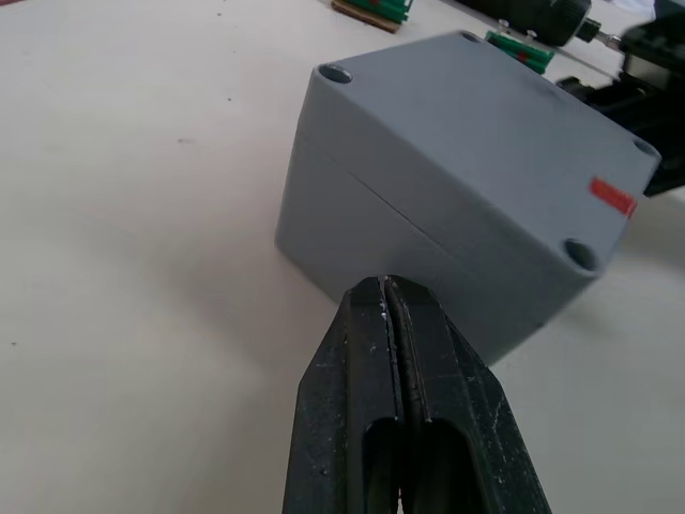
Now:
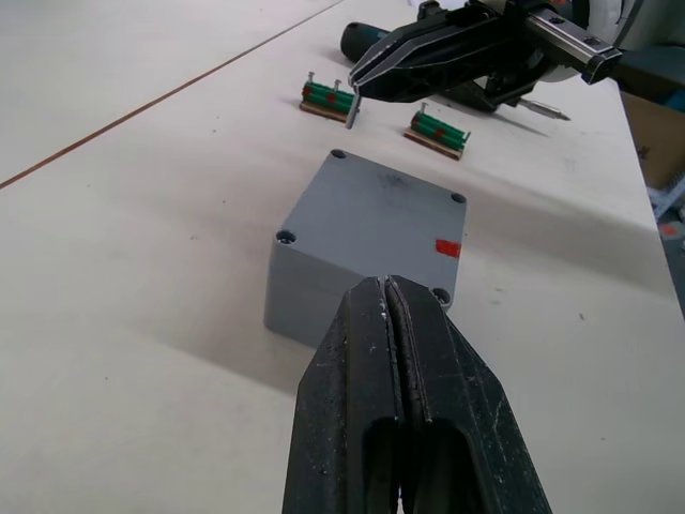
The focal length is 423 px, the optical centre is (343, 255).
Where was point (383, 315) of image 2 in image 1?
on the gripper
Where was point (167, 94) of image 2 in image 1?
out of view
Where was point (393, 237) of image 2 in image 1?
[526, 134]
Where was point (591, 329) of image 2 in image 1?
out of view
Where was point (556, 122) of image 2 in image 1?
hidden
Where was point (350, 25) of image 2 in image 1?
out of view
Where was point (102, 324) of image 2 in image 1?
[12, 254]
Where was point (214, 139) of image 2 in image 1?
[217, 22]
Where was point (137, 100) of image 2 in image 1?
out of view
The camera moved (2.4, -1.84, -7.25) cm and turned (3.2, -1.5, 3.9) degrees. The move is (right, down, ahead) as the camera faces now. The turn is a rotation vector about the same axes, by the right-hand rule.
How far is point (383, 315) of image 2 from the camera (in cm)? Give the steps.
Same point in image 1: it moves with the camera, so can't triangulate
Estimated depth ≈ 7.6 cm
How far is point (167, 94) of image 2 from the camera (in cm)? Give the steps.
Same point in image 1: out of view, so can't triangulate
Estimated depth ≈ 30.2 cm
